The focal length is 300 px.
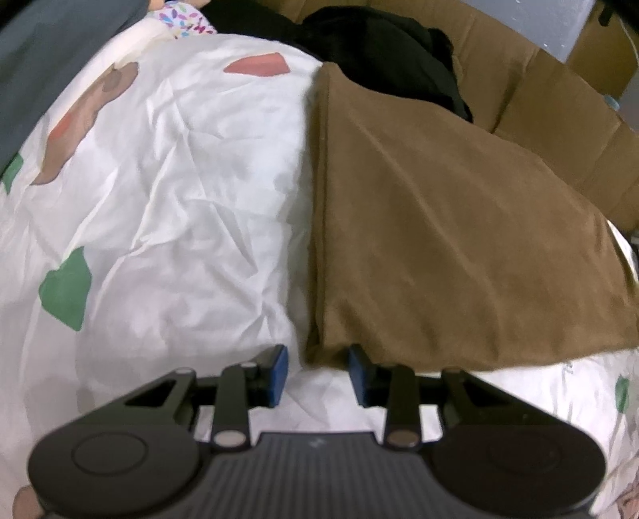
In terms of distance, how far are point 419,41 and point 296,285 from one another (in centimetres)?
41.6

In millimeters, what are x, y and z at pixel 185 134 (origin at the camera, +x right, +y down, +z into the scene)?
(-126, -137, 236)

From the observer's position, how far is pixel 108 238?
200 mm

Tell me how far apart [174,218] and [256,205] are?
70 millimetres

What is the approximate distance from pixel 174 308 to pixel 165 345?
27 millimetres

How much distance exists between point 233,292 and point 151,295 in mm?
62

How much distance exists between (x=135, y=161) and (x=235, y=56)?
171 millimetres

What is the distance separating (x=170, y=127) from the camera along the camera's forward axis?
0.23 metres

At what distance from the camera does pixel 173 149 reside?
23.4 centimetres

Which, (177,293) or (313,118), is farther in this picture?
(313,118)

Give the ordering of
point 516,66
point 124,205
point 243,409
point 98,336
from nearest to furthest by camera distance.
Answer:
point 243,409
point 98,336
point 124,205
point 516,66

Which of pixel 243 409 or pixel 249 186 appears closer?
pixel 243 409

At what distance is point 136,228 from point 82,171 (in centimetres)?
11.1

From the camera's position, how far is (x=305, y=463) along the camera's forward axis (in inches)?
2.03

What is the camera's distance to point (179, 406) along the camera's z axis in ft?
0.23

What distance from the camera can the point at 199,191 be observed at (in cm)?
23.2

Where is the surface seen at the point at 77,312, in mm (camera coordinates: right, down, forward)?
(-182, 24, 169)

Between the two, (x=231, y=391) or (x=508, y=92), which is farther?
(x=508, y=92)

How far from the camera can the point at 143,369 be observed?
0.17 meters

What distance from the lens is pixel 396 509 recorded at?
0.124 ft

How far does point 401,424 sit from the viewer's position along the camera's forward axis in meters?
0.07

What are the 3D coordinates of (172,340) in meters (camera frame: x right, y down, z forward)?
(-0.098, 0.041, 0.181)

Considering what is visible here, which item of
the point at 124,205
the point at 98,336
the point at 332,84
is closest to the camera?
the point at 98,336
